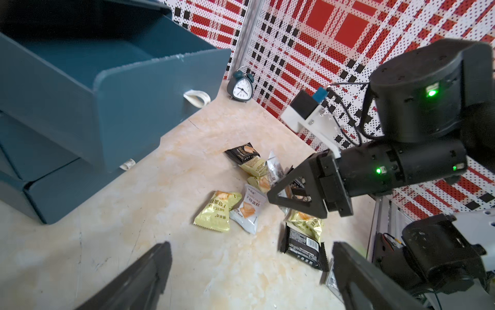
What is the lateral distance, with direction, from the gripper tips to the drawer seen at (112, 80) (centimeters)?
My estimate is 7.1 cm to the left.
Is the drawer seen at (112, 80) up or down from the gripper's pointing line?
In the gripper's own frame, pointing straight at the drawer seen at (112, 80) requires the gripper to move up.
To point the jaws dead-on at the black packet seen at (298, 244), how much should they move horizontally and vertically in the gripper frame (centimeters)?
It's 8.5 cm to the right and 18.6 cm down.
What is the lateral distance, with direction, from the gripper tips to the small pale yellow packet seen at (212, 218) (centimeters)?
My estimate is 5.9 cm to the left.
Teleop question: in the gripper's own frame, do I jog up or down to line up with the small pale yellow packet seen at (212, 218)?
You'd move down.
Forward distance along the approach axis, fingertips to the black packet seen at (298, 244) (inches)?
Estimated 5.7 in.
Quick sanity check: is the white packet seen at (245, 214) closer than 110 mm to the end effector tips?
no
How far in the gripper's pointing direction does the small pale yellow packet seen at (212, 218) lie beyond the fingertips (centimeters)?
I'd say 13.8 cm.
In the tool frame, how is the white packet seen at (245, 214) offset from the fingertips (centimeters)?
In the end effector's own frame, reaching the white packet seen at (245, 214) takes a move of 0.9 cm to the left, 13.7 cm down and 16.2 cm forward.
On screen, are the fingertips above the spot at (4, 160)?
No.
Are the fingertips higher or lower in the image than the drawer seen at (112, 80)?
The fingertips are lower in the image.
